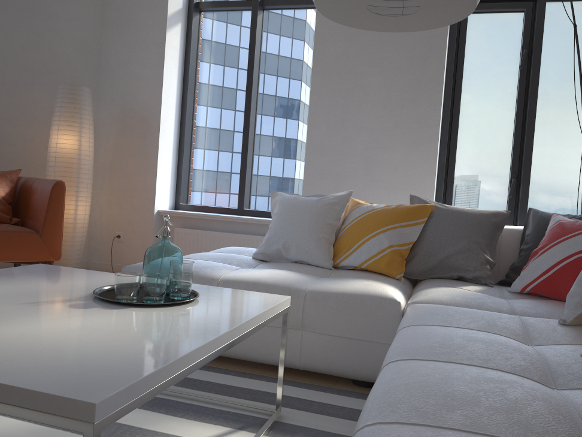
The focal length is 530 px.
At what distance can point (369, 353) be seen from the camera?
2.19m

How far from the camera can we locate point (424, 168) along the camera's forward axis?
3901 mm

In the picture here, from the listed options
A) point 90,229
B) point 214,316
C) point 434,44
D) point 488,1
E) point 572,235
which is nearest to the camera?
point 214,316

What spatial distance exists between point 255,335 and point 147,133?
277cm

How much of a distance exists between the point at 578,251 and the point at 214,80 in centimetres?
355

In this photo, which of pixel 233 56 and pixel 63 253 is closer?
pixel 63 253

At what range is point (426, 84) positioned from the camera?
3889 mm

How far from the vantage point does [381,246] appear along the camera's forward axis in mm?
2738

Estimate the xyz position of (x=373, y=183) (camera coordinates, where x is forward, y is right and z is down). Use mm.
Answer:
(4013, 623, -267)

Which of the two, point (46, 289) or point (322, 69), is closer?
point (46, 289)

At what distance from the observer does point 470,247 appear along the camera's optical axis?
270 cm

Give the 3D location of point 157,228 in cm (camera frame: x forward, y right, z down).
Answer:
(463, -116, 9)

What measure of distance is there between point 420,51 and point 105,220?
299 centimetres

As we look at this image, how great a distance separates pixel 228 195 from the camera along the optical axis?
4.86 m

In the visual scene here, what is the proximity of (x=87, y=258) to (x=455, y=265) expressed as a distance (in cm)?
336

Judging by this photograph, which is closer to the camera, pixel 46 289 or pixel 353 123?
pixel 46 289

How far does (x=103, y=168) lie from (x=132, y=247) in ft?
2.45

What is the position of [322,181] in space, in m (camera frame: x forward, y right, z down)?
(4.12, 0.24, -0.28)

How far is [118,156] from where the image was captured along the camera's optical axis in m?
4.65

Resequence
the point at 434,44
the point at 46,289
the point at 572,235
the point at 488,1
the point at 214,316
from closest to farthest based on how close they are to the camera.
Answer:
the point at 214,316 → the point at 46,289 → the point at 572,235 → the point at 434,44 → the point at 488,1

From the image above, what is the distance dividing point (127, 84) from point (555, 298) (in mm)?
3765

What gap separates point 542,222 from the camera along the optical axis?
8.95ft

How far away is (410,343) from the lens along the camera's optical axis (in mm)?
1479
